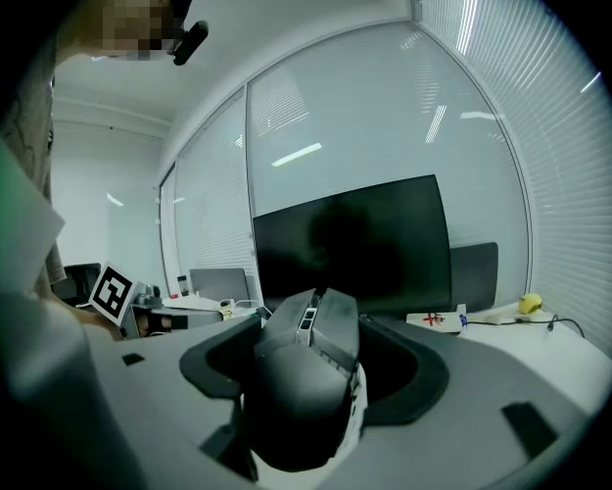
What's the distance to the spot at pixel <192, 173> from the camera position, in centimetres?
114
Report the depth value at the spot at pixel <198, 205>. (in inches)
42
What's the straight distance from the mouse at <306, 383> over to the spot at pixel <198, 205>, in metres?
1.42
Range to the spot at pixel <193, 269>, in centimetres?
110
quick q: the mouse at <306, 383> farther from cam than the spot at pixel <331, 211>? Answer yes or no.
no
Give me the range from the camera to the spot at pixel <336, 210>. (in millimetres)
418
